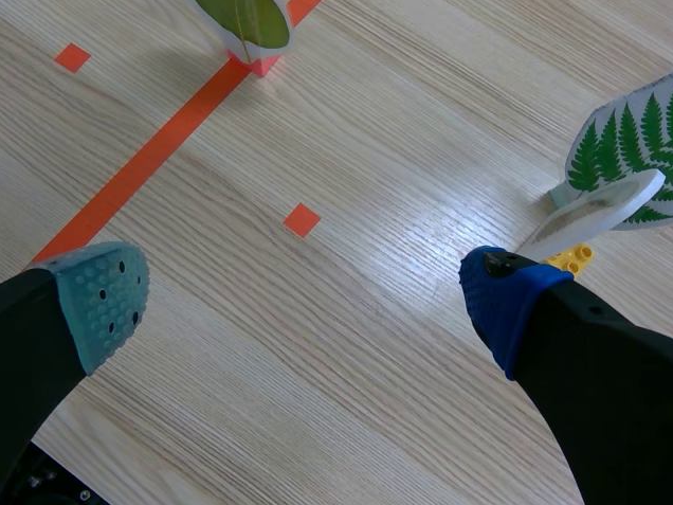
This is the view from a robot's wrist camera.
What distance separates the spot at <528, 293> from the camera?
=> ~3.4 in
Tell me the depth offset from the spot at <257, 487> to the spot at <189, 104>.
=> ~2.5 in
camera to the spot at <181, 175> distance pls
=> ~11.8 in
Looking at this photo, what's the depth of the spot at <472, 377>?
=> ~11.0 in
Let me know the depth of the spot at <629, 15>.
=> ~14.9 in
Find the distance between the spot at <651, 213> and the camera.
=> ~9.8 in
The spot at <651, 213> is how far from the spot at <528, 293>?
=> ~8.9 in
